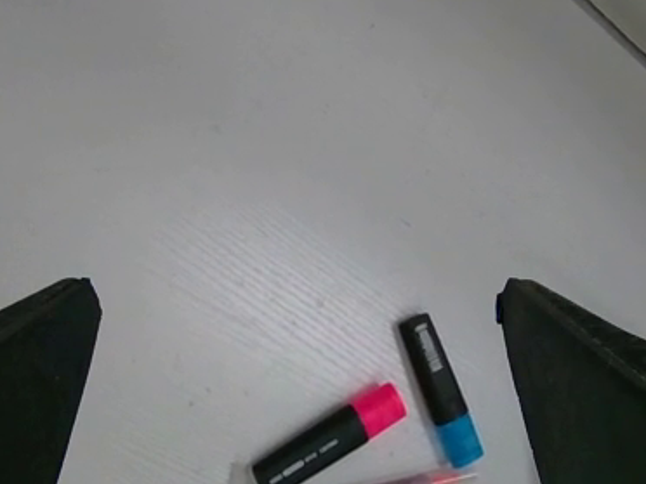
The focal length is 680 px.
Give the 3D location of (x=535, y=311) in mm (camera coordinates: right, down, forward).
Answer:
(41, 13, 130)

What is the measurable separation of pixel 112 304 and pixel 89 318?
255mm

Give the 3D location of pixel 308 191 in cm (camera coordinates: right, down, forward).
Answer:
(-1.0, -3.4, 45.4)

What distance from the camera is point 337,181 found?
46.5 centimetres

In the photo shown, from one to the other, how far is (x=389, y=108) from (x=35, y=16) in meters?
0.241

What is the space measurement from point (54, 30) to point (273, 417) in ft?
0.880

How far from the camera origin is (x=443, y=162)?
505mm

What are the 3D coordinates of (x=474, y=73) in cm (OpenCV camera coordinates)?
(11.9, -13.3, 53.0)

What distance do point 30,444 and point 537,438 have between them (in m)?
0.092

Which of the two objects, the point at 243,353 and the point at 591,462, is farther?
the point at 243,353

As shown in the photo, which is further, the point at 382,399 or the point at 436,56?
the point at 436,56

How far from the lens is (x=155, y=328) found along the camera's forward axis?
401 mm

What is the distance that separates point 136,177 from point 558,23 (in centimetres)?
38.8

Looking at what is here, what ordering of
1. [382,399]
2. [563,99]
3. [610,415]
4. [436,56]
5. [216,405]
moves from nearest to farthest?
[610,415] < [216,405] < [382,399] < [436,56] < [563,99]

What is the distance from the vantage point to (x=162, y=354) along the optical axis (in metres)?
0.400

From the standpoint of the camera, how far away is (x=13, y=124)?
38.1 cm

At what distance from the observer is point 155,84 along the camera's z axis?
42.0 centimetres

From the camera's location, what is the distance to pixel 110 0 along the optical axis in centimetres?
41.4

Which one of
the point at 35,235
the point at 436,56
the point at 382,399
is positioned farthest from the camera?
the point at 436,56

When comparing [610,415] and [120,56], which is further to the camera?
[120,56]

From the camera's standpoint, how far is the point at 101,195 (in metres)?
0.397

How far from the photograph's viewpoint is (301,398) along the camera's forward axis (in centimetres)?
43.3

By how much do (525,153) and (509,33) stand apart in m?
0.101
